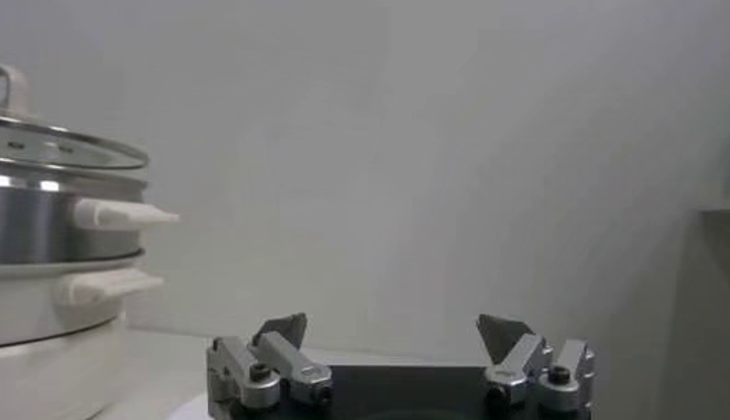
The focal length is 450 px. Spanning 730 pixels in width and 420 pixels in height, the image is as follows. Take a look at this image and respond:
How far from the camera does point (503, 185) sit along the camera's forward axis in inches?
27.92

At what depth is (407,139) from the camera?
2.323 feet

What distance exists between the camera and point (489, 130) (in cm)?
70.8

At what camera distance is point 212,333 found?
0.71 meters

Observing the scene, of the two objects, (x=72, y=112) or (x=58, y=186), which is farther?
(x=72, y=112)

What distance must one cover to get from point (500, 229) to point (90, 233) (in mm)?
556

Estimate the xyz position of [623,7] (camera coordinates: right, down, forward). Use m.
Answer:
(0.408, -0.319, 0.704)

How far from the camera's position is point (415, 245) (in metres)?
0.71

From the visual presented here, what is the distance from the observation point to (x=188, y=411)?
38.4 centimetres

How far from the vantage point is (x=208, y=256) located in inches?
27.97

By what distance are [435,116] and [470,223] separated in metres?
0.18

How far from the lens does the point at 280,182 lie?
710 millimetres

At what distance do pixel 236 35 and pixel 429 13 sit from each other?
30.4 centimetres

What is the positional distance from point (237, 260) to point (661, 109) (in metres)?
0.72

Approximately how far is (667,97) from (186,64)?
764 mm

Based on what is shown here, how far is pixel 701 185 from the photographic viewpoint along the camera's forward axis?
71.3cm

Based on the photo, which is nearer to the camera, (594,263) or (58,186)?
(58,186)

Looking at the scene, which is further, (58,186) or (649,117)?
(649,117)

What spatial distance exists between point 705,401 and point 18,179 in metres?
0.96

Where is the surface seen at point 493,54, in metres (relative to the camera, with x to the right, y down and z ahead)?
(0.202, -0.244, 0.706)

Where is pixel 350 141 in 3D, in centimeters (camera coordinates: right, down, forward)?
(-2.2, -10.7, 70.9)
